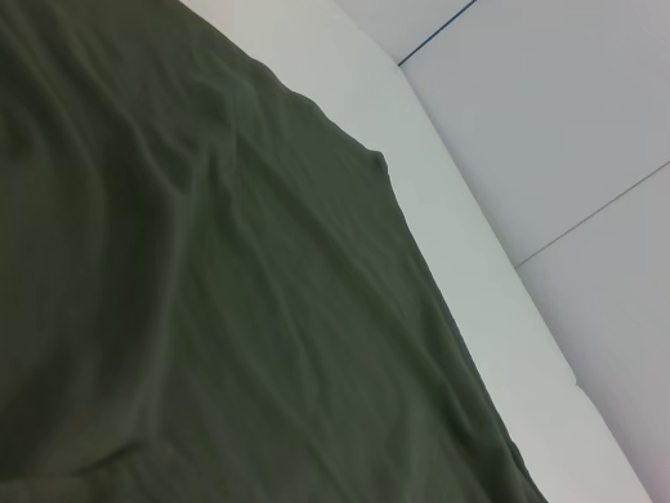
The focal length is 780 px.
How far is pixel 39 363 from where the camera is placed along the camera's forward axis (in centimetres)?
24.0

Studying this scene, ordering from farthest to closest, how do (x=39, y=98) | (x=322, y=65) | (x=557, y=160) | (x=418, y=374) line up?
(x=557, y=160) → (x=322, y=65) → (x=418, y=374) → (x=39, y=98)

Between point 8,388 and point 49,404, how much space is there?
1.3 centimetres

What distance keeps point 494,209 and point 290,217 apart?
620 millimetres

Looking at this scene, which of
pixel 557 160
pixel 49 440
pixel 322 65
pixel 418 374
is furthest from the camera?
pixel 557 160

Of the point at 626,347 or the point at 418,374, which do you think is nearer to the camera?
the point at 418,374

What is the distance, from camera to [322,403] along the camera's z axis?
14.56 inches

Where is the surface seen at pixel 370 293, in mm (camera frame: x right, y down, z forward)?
(23, 27, 500)

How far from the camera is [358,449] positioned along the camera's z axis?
0.369 metres

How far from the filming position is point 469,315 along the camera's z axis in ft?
2.225

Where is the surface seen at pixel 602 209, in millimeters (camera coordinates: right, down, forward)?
(327, -51, 960)

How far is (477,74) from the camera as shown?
1.113 meters

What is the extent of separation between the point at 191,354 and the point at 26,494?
0.110 metres

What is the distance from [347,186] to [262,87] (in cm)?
9.8

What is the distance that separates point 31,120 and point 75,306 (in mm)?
87

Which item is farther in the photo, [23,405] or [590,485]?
[590,485]

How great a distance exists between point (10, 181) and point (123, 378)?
0.272ft

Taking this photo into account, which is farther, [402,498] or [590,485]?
[590,485]

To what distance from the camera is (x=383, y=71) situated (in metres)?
1.050

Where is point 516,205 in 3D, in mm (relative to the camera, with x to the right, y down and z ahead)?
(238, -60, 1030)

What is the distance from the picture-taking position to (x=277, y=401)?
13.37 inches

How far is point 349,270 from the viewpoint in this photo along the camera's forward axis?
19.66 inches

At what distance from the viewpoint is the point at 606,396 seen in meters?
0.895
